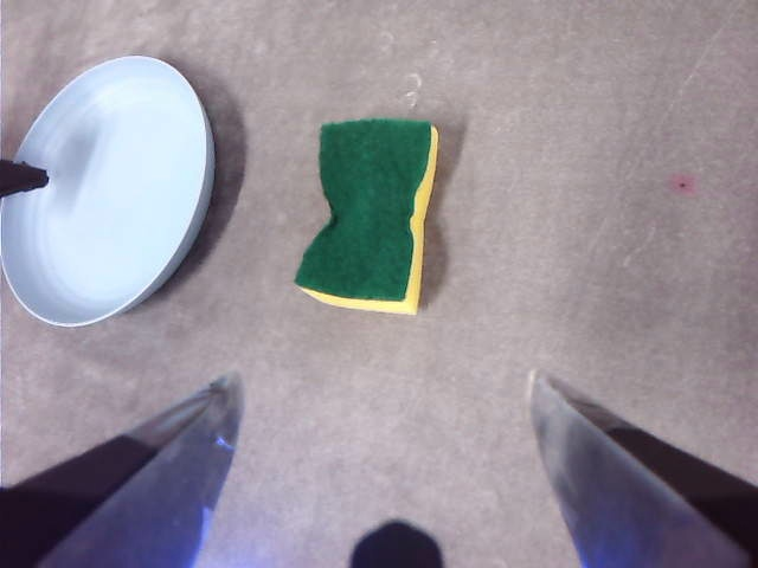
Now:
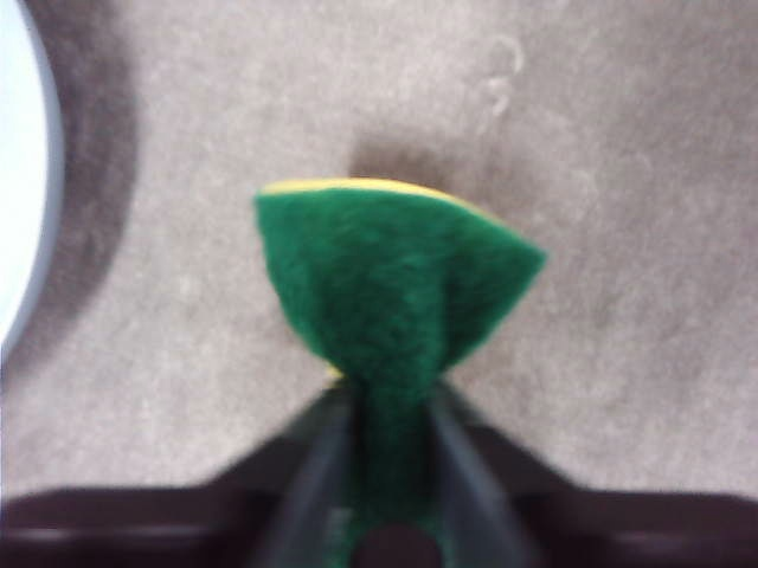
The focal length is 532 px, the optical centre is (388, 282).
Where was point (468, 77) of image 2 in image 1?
[397, 95]
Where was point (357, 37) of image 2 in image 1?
[349, 92]
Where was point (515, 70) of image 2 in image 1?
[418, 86]
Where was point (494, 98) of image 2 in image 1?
[410, 101]
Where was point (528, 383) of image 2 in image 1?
[440, 227]
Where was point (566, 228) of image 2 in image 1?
[449, 149]
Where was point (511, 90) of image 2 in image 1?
[417, 95]
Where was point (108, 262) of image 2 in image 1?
[248, 214]
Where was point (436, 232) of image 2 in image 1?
[360, 139]
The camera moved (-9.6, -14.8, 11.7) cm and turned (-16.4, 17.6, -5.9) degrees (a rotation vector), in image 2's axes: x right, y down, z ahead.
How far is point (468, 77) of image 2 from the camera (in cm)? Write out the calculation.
Match in image 1: (397, 95)
Lens distortion: small
Corrected for the turn = (397, 95) rotated by (16.4, -17.6, 5.9) degrees = (248, -122)
Parallax in x = 248 - 468 = -220 px
Pixels from centre = 248 - 388 = -140 px
Depth = (focal length * move right - pixels from centre * move ahead) / parallax = (532 * (-9.6) - (-140) * 11.7) / (-220) = (-5107.2 - (-1638)) / (-220) = -3469.2 / (-220) = 15.8 cm
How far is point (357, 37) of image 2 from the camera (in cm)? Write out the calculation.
Match in image 1: (349, 92)
Lens distortion: small
Corrected for the turn = (349, 92) rotated by (16.4, -17.6, 5.9) degrees = (187, -144)
Parallax in y = -144 - 37 = -181 px
Pixels from centre = -144 - 282 = -426 px
Depth = (focal length * move down - pixels from centre * move ahead) / parallax = (532 * (-14.8) - (-426) * 11.7) / (-181) = (-7873.6 - (-4984.2)) / (-181) = -2889.4 / (-181) = 16.0 cm
